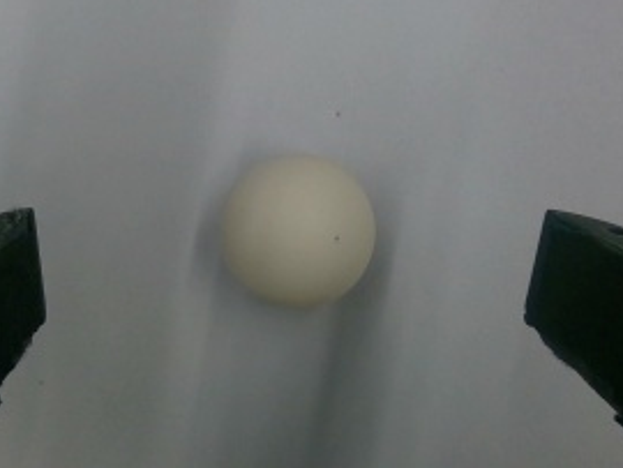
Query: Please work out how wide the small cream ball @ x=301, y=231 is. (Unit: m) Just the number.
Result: 0.04
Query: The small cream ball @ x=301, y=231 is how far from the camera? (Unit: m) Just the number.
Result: 0.12
